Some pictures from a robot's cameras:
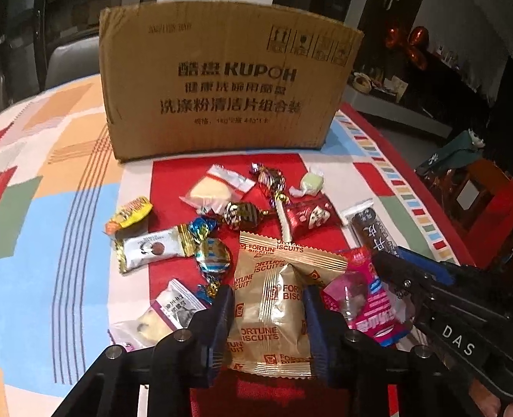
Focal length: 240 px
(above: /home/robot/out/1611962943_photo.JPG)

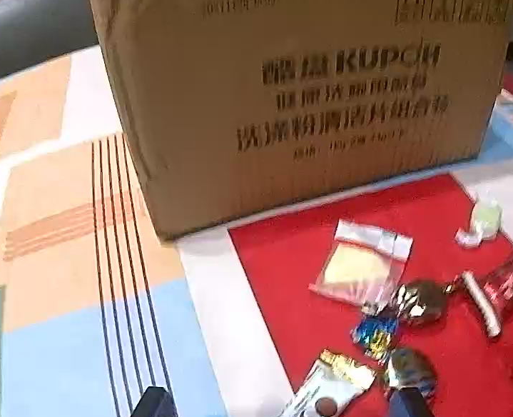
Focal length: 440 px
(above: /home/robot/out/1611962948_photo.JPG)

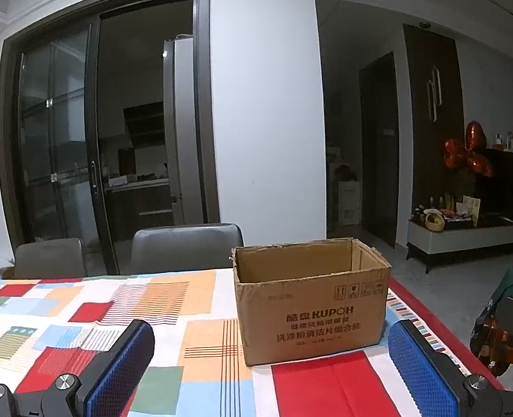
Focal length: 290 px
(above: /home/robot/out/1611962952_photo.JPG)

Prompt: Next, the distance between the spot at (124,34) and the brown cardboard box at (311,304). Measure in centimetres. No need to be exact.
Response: 339 cm

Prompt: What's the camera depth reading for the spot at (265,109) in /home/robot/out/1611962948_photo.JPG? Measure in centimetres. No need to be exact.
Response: 21 cm

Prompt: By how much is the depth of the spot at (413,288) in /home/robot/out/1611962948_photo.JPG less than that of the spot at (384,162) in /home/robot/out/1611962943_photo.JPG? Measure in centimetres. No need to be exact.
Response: 10 cm

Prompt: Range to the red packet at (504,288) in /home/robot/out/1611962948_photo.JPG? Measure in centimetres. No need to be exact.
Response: 19 cm

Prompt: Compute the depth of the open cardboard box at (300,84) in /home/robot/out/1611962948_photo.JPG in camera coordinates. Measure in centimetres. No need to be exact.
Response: 21 cm

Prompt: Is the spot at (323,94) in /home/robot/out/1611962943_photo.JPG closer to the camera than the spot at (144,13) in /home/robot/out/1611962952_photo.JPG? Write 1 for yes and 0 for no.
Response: 1

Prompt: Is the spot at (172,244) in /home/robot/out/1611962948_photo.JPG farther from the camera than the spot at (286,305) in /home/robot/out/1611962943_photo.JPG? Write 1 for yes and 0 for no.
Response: 1

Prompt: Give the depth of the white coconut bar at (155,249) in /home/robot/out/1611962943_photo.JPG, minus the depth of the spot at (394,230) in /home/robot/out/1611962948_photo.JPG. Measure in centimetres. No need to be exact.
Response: -10 cm

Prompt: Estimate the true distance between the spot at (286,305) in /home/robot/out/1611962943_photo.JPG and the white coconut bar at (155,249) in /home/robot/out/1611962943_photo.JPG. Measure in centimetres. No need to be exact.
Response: 10 cm

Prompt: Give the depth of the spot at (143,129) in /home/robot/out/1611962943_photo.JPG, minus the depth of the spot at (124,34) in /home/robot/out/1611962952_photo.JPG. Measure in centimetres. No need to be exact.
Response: -232 cm

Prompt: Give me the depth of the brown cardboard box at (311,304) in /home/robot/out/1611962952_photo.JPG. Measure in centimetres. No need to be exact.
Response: 38 cm

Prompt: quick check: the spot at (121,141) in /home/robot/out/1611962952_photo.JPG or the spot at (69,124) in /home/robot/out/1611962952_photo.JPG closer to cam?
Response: the spot at (69,124) in /home/robot/out/1611962952_photo.JPG

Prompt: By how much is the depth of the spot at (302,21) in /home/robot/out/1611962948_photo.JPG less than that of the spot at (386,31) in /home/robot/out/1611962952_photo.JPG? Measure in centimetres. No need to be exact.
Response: 216 cm

